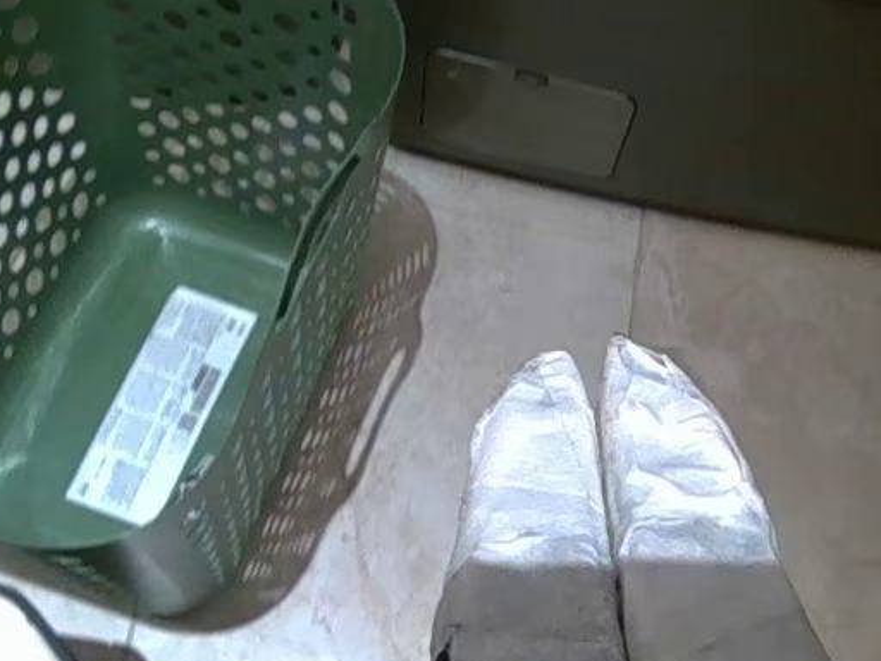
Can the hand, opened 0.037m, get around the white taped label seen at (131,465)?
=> No.
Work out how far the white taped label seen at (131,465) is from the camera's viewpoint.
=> 0.853m.
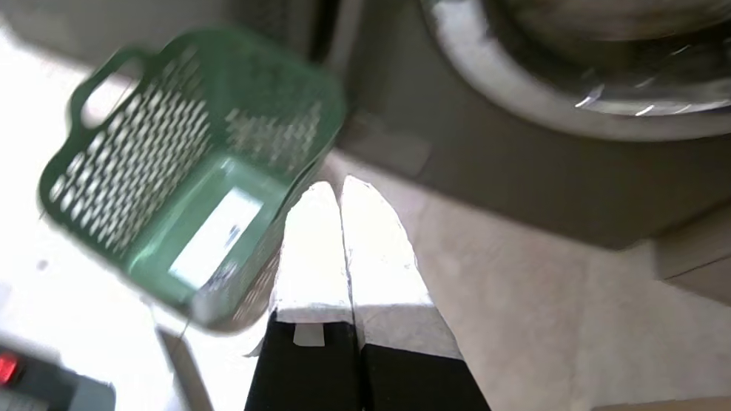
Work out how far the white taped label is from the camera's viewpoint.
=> 0.902m.
